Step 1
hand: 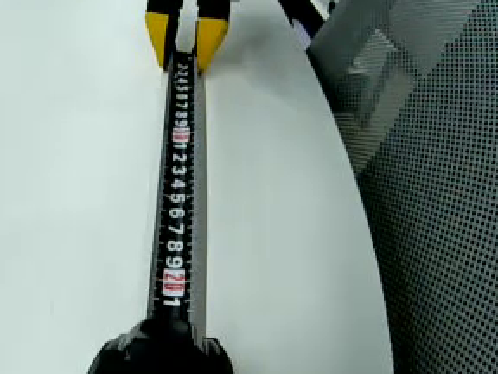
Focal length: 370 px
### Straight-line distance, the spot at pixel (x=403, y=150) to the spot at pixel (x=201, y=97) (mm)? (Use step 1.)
Approx. 155 millimeters

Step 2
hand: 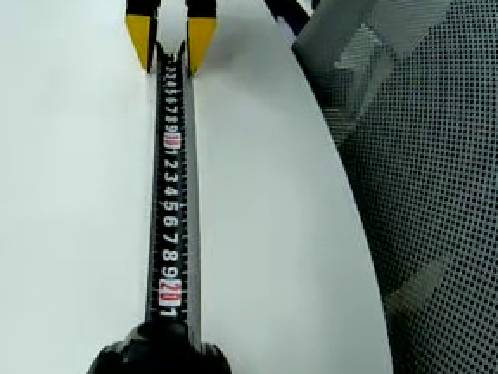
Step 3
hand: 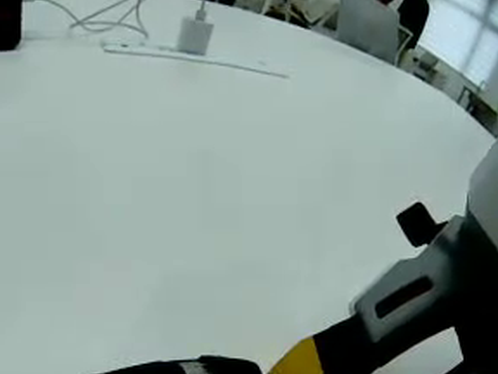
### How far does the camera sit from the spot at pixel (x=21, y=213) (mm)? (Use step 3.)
Approx. 181 millimeters

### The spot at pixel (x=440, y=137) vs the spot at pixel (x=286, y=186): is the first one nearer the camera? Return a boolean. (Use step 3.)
False

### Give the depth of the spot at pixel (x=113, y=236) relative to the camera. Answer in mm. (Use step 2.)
Approx. 185 millimeters

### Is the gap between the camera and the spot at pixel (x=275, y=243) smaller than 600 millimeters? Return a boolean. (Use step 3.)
True

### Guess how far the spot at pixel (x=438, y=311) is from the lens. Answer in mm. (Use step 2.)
Approx. 189 millimeters

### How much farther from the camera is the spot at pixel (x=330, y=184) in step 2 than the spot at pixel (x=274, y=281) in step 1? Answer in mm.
44 millimeters

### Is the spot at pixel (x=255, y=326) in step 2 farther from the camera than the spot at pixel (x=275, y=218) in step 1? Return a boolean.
False

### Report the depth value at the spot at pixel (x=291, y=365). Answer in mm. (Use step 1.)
Approx. 159 millimeters

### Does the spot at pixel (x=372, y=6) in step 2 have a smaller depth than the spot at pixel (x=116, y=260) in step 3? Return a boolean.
False

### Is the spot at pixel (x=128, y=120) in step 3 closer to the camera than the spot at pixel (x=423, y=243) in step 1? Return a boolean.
False

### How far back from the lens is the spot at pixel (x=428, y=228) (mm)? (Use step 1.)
Approx. 220 millimeters

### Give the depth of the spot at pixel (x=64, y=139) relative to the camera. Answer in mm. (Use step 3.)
Approx. 246 millimeters

